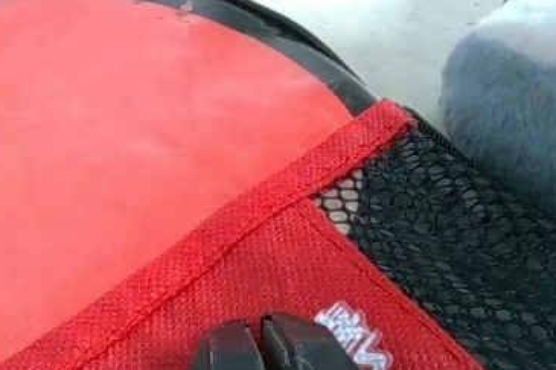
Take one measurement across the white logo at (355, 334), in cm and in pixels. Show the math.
Physical size ~ 1.5 cm
Endpoints: (330, 308), (388, 369)
Size in pixels = sqrt((388 - 330)**2 + (369 - 308)**2) = 84 px
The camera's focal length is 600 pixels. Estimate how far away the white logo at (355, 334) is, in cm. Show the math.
Distance from the camera = focal length * physical size / size in pixels = 600 * 1.5 / 84 = 10.7 cm
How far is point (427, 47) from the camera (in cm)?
20.9
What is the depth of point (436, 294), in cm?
11.6
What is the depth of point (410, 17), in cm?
22.1
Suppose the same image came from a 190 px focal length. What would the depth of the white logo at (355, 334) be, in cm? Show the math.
Distance from the camera = focal length * physical size / size in pixels = 190 * 1.5 / 84 = 3.4 cm
